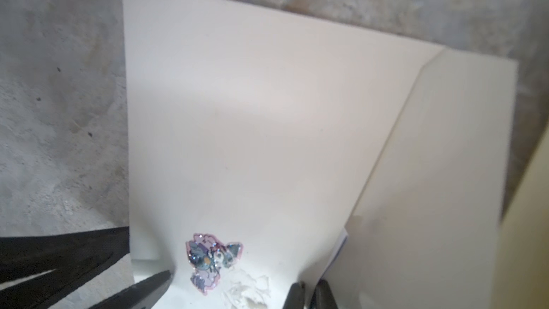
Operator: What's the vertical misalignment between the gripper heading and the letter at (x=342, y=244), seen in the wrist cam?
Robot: up: 0.024 m
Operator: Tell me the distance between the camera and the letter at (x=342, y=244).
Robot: 0.086 m
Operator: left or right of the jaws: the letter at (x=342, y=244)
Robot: right
